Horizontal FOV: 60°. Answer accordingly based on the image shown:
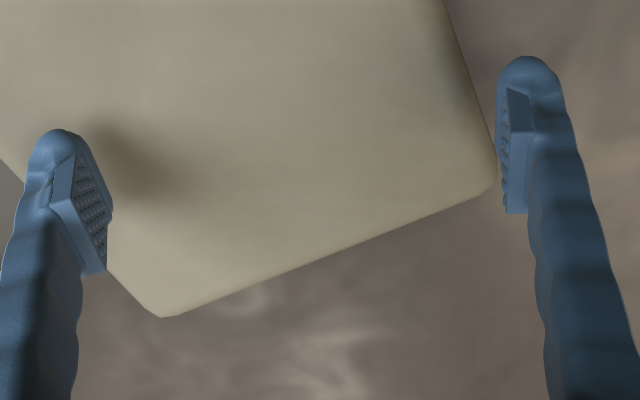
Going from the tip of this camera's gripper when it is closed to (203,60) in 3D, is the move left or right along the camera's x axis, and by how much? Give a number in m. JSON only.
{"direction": "left", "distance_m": 0.028}

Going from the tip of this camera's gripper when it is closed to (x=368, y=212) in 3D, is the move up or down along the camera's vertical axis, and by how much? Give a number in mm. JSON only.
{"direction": "down", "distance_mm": 25}

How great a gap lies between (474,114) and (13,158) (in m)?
0.158

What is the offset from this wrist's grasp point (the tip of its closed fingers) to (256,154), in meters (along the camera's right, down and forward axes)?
(-0.014, 0.004, 0.013)

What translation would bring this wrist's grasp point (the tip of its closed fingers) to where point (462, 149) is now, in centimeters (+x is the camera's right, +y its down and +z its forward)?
(5.8, 0.2, 1.6)

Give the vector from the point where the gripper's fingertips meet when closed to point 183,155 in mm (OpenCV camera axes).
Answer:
(-39, 5, 12)

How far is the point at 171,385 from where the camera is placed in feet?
0.971

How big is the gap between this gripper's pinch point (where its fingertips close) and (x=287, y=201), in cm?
3.3

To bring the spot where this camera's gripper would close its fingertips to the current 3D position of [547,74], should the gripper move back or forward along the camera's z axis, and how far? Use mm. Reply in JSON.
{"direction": "back", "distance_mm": 23}

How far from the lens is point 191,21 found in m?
0.162

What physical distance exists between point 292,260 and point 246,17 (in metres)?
0.096

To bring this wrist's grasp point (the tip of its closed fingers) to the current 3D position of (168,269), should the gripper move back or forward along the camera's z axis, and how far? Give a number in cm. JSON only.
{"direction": "forward", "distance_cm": 4.1}

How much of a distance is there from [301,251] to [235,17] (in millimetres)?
92

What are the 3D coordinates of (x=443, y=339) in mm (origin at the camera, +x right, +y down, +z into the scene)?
(64, 72, 284)

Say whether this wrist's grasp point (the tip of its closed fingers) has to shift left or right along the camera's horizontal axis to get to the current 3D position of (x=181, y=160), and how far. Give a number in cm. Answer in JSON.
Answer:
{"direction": "left", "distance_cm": 3.9}

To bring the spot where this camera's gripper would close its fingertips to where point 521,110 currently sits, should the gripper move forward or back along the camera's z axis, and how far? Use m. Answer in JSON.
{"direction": "back", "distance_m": 0.033}

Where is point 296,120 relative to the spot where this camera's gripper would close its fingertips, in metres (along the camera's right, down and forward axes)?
(0.000, -0.006, 0.007)

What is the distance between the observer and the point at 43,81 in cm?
17.1

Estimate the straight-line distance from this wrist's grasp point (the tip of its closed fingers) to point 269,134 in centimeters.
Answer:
1.3

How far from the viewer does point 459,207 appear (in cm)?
23.6
